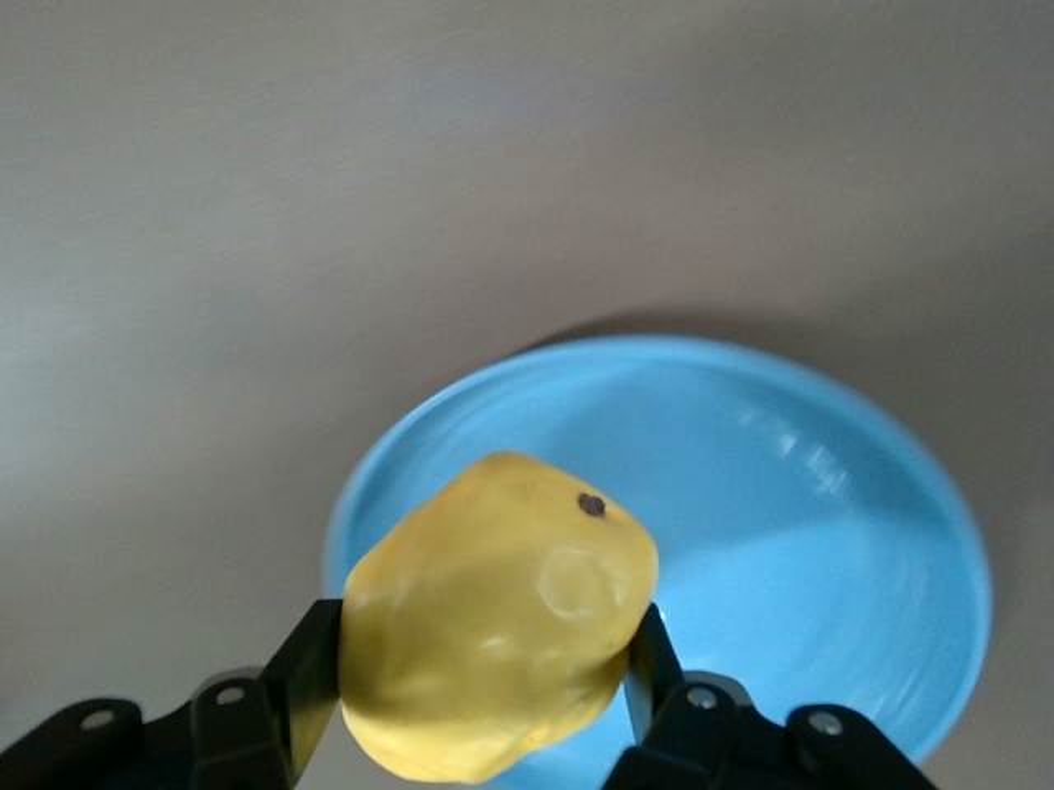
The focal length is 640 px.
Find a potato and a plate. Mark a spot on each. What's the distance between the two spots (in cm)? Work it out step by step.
Potato: pixel (496, 632), depth ≈ 12.4 cm
Plate: pixel (791, 545), depth ≈ 19.3 cm
Difference in the image plane ≈ 8.6 cm
Depth difference = 19.3 - 12.4 = 6.9 cm
Straight-line distance = sqrt(difference in the image plane^2 + depth difference^2) = sqrt(8.6^2 + 6.9^2) = 11.0 cm
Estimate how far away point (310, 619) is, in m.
0.142
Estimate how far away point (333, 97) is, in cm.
16.9
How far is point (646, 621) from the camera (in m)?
0.139
